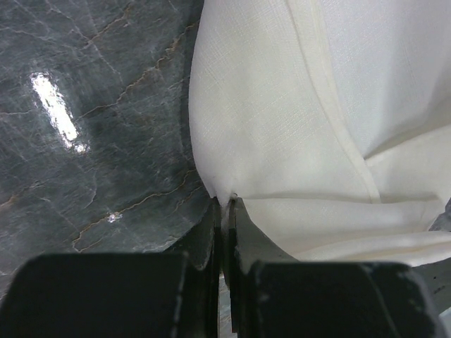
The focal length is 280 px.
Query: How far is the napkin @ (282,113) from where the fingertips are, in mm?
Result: 60 millimetres
